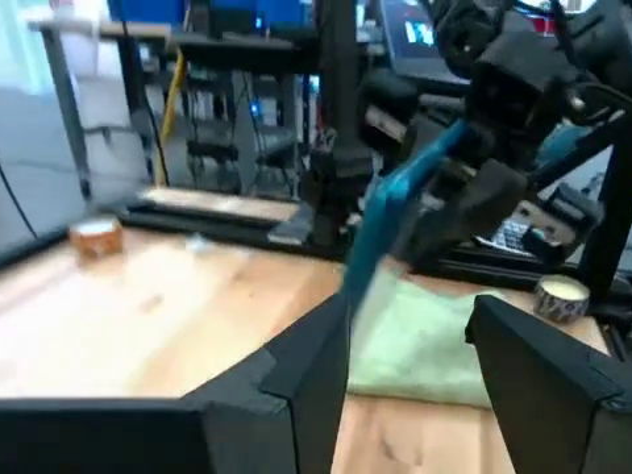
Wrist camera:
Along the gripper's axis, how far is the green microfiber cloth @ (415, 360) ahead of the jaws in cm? Approximately 26.3 cm.
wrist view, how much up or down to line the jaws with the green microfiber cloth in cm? Target offset 20.1 cm down.
